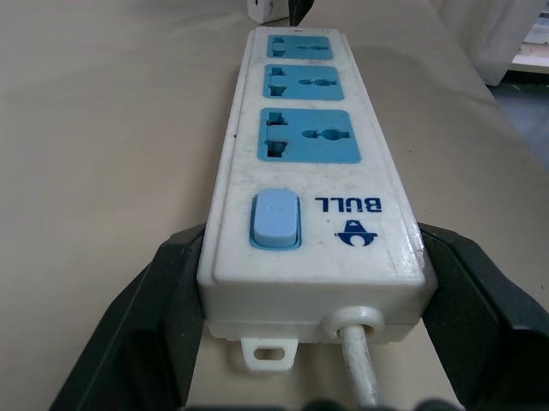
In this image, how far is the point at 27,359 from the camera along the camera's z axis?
9.2 centimetres

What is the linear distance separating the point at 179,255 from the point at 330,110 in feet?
0.263

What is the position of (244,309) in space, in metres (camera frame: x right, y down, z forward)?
(-0.007, 0.025, 0.081)

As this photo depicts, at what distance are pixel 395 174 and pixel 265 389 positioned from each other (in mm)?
72

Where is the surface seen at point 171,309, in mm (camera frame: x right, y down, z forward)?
(-19, 19, 64)

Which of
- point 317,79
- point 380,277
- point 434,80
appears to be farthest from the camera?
point 434,80

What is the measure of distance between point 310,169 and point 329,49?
0.099 m

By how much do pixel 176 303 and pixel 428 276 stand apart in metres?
0.055

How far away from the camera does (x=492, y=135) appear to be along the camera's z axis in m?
0.178

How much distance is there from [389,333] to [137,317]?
6.3cm

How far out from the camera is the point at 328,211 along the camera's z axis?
89mm

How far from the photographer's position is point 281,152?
10.7cm

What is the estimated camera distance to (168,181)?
141 millimetres

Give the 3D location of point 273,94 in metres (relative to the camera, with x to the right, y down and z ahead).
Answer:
(-0.001, -0.047, 0.141)

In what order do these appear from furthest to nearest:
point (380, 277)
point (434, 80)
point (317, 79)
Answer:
point (434, 80)
point (317, 79)
point (380, 277)

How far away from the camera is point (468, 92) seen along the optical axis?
0.680ft

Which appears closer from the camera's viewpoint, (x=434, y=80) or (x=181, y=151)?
(x=181, y=151)

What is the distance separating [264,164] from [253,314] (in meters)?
0.044

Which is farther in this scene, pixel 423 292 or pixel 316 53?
pixel 316 53

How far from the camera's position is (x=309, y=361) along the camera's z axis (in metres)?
0.099

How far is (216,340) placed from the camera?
0.332 feet

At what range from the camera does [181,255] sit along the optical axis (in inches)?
2.94

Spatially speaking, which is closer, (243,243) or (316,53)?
(243,243)
